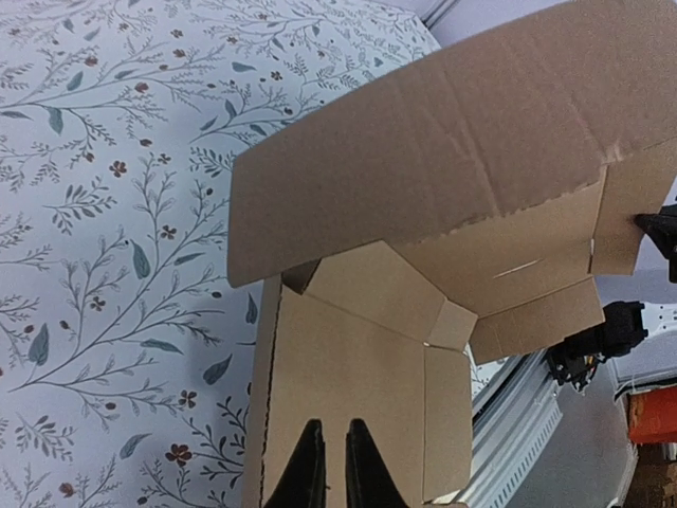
Query: Move the end effector until it points at the box seen at (461, 191) — how far in each direction, sideways and vertical?
(a) 3 centimeters left; 6 centimeters up
(b) 3 centimeters right; 6 centimeters up
(c) 3 centimeters left; 6 centimeters down
(d) 3 centimeters right; 6 centimeters down
Result: (b) 3 centimeters right; 6 centimeters up
Query: Teleop check — nudging the hand 6.8 centimeters forward, would it still be short of the box seen at (461, 191)?
(a) Yes
(b) No
Result: (b) No
